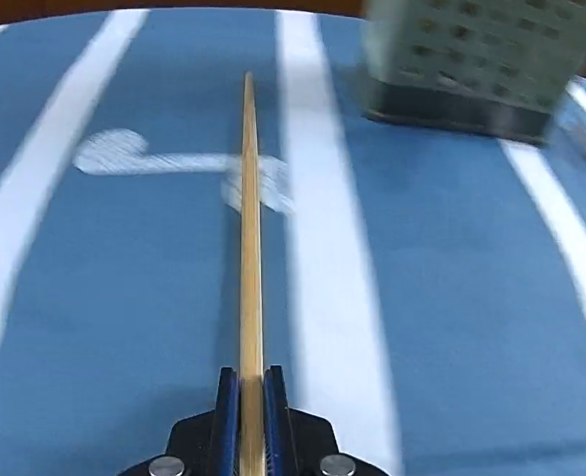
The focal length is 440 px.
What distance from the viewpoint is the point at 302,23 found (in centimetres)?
31.6

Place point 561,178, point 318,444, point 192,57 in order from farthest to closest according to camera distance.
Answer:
point 192,57, point 561,178, point 318,444

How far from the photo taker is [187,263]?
0.157 meters

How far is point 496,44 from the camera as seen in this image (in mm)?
200

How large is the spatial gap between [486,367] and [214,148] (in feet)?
0.491

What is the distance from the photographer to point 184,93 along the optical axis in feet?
0.762

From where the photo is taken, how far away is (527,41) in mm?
197

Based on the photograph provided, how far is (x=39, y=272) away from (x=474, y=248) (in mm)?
177

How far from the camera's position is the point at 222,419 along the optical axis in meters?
0.088

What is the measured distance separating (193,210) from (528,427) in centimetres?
15.2

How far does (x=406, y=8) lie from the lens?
7.33 inches

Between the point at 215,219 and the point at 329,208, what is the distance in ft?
0.156

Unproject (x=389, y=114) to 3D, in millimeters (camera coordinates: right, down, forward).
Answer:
(54, -68, 234)

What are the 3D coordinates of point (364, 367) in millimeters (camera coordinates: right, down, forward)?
(24, 42, 139)

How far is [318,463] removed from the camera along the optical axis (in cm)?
7.3

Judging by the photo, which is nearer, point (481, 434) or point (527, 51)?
point (481, 434)

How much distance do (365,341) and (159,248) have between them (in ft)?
0.268

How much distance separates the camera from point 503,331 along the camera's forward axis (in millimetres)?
154

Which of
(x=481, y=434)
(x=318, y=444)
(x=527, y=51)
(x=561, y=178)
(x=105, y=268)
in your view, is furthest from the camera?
(x=561, y=178)

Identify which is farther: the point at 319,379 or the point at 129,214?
the point at 129,214

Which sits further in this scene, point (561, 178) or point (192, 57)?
point (192, 57)

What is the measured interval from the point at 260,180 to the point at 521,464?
15.3 cm

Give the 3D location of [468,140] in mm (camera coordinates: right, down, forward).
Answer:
(102, -57, 239)
